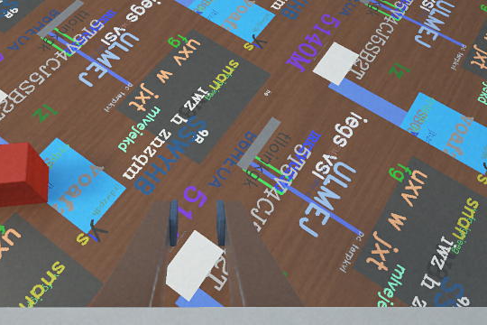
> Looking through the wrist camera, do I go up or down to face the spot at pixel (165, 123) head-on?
up
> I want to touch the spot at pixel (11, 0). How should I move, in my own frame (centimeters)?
left 12.9 cm / up 8.2 cm / forward 16.3 cm
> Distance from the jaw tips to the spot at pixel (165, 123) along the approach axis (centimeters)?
roughly 9.8 cm
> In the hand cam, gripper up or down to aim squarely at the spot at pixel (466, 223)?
down
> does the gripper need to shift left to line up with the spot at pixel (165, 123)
yes
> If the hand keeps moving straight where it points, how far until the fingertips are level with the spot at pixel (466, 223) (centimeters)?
roughly 5.9 cm
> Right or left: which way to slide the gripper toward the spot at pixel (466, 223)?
right
